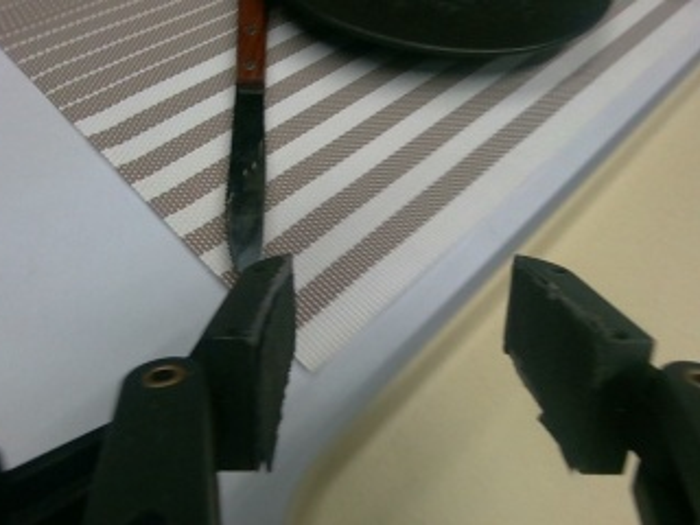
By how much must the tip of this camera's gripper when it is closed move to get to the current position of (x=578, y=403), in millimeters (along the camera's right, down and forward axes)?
(24, 15, -39)

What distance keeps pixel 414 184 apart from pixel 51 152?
15.0 centimetres

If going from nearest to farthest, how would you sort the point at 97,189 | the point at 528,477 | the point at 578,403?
the point at 578,403, the point at 528,477, the point at 97,189

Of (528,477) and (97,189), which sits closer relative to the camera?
(528,477)

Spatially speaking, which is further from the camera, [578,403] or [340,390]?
[340,390]

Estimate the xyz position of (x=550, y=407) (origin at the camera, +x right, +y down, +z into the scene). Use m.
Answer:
(0.035, 0.026, 0.082)

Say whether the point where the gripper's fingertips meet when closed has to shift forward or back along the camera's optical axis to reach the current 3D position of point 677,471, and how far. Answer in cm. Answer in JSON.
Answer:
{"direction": "back", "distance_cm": 5.5}

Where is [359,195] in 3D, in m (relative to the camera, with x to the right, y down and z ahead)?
(0.004, -0.027, 0.194)

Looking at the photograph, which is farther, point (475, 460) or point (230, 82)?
point (230, 82)

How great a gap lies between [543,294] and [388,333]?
8.2 centimetres

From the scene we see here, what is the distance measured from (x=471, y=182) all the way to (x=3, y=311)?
180mm

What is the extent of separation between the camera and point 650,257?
0.185 metres

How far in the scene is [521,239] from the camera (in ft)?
0.618

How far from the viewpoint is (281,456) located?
14.2 cm

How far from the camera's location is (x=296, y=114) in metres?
0.216

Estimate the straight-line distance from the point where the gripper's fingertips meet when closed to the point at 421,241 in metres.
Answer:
0.074

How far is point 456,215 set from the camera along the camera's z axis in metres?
0.191

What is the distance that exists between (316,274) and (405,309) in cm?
3.5

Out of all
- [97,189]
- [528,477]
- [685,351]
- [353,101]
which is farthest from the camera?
[353,101]

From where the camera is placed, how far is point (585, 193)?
0.187m

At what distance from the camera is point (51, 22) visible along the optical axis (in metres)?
0.239

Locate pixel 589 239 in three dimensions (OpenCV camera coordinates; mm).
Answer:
(96, -9, 186)

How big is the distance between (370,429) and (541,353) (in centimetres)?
7.0

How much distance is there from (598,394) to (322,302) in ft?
0.355

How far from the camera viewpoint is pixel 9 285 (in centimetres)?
16.5

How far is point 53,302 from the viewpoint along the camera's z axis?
0.162 m

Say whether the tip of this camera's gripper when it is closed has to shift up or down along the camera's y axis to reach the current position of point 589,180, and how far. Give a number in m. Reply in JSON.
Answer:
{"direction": "up", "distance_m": 0.040}
